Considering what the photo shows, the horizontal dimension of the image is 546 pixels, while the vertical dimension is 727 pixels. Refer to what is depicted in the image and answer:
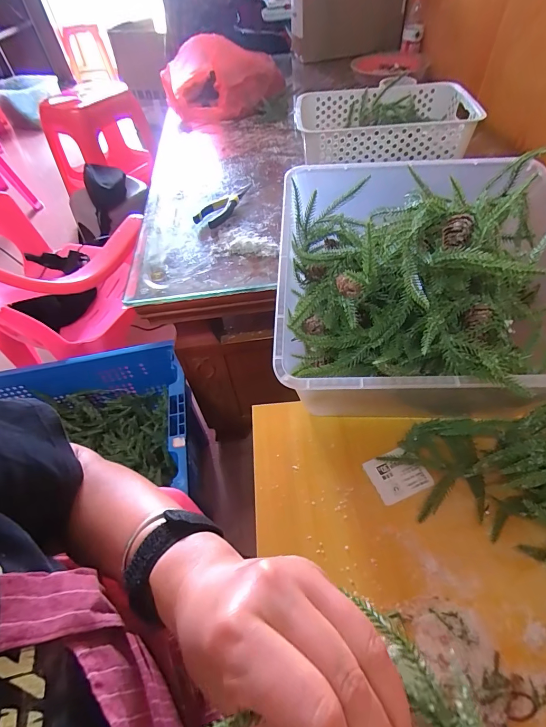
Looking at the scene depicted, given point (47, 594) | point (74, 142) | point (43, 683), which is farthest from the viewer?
point (74, 142)

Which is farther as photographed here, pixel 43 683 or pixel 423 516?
pixel 423 516

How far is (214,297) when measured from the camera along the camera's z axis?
21.67 inches

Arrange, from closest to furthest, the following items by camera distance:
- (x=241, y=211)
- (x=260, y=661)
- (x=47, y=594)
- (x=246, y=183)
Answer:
(x=260, y=661), (x=47, y=594), (x=241, y=211), (x=246, y=183)

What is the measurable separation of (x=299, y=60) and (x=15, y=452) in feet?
5.750

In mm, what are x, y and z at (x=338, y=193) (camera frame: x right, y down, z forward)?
(84, -217, 454)

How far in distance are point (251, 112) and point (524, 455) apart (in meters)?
1.122

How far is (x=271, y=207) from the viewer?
684 millimetres

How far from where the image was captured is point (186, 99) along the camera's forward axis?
1.066m

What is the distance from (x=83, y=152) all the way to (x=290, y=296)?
162.5 centimetres

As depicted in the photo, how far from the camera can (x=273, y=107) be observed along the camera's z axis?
101.3cm

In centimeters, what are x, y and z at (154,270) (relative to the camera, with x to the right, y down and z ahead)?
(-19.4, -15.1, 58.2)

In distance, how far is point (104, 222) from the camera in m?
1.254

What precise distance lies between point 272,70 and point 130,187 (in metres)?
0.661

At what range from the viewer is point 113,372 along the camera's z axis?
837mm

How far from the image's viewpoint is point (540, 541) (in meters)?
0.329

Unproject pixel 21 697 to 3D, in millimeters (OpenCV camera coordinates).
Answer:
(-111, 148, 157)

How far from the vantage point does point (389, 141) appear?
2.015 ft

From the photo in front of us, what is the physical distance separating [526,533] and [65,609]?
376mm

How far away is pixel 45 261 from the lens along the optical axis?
936mm

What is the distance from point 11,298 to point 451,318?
70.8cm

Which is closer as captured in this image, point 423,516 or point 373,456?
point 423,516
